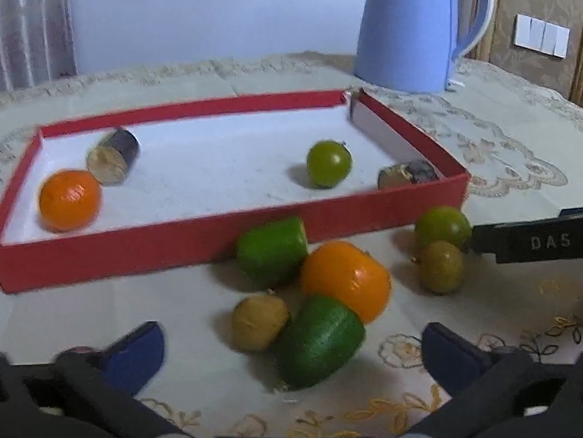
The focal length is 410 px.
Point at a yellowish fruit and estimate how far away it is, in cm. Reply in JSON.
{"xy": [259, 323], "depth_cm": 16.9}
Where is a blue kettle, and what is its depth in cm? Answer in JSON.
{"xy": [417, 19], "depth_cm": 51.1}
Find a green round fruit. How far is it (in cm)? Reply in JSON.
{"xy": [441, 227], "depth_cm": 22.9}
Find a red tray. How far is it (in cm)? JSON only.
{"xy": [218, 237], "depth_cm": 21.7}
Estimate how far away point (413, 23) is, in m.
0.514
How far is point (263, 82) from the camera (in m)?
0.540
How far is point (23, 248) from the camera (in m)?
0.179
